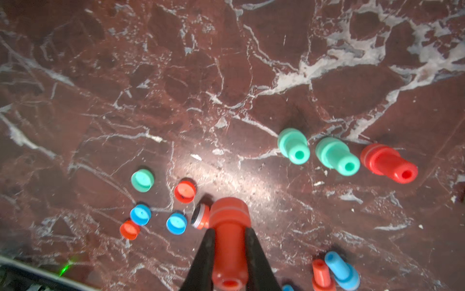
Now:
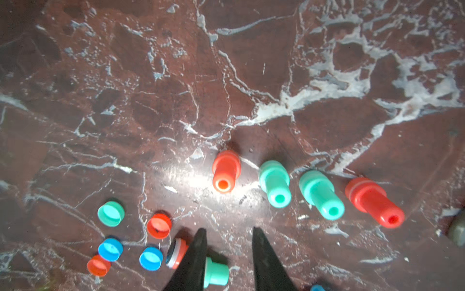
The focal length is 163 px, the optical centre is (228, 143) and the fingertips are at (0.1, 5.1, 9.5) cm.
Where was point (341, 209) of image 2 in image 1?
[357, 165]
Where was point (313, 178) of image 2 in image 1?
[330, 142]
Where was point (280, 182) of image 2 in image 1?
[299, 142]
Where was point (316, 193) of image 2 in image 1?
[332, 153]
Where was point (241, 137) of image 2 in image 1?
[261, 106]
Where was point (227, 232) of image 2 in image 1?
[246, 198]
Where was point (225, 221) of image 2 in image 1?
[245, 188]
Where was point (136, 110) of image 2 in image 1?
[167, 83]
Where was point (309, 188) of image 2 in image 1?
[325, 151]
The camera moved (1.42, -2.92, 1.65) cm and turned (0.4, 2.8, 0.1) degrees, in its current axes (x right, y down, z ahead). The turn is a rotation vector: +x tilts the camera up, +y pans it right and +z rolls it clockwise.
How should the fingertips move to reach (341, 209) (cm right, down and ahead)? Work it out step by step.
Match in image 1: (357, 165)
Lens distortion: small, but non-square pixels can throw off triangulation
Depth by eye ≈ 12.4 cm
Right of the camera ≈ 8.6 cm
Down from the camera ≈ 4.7 cm
Offset = (right, down, depth) - fingertips = (8.6, 4.7, 12.4) - (0.1, 5.1, 9.5) = (8.5, -0.4, 2.9) cm
Is that point where the fingertips would close? no
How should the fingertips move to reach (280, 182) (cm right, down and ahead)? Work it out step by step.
Match in image 1: (299, 142)
Lens distortion: small
With the camera's turn undone = (299, 142) rotated by (-0.4, -2.8, -0.1) degrees = (290, 143)
Shift in y = 143 - 182 = -39 px
Pixels from centre = 143 - 143 = 0 px
Depth = (focal length · move down - pixels from centre · move ahead) / shift = (163 · (-2.92) - 0 · 1.65) / (-39) = (-475.96 - 0) / (-39) = -475.96 / (-39) = 12.2 cm
Right of the camera = (x - centre x) · depth / focal length = (280 - 228) · 12.2 / 163 = 3.9 cm
Down from the camera = (y - centre y) · depth / focal length = (182 - 143) · 12.2 / 163 = 2.9 cm
Offset = (right, down, depth) - fingertips = (3.9, 2.9, 12.2) - (0.1, 5.1, 9.5) = (3.8, -2.2, 2.7) cm
Is that point where the fingertips would close? no
